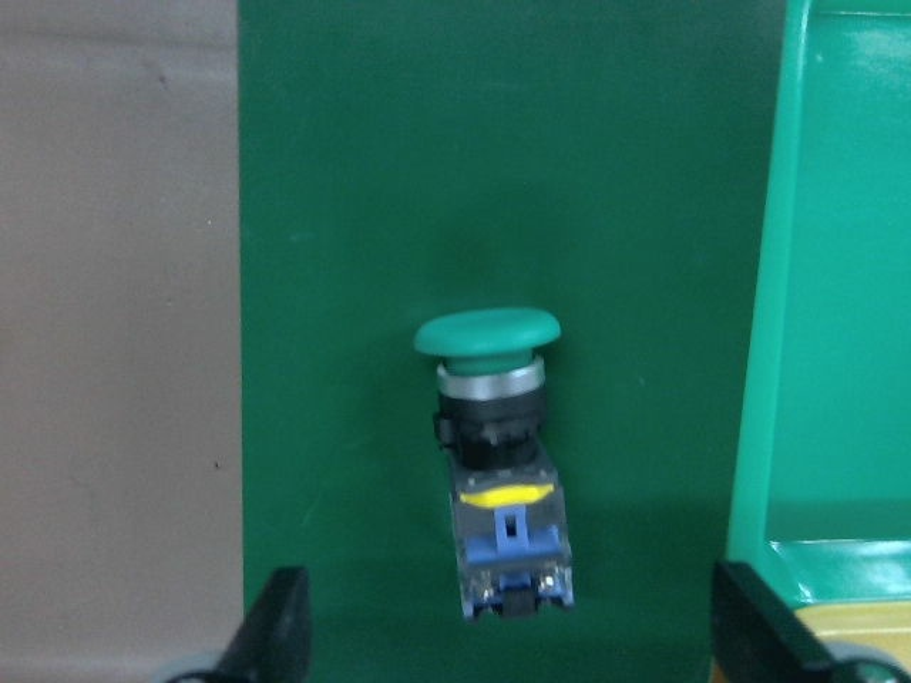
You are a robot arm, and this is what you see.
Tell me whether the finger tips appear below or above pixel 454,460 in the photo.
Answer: below
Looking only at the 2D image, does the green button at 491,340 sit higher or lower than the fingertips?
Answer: higher
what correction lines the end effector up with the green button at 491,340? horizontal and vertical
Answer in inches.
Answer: 0.1 left; 2.3 up
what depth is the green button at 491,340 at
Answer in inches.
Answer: 6.7
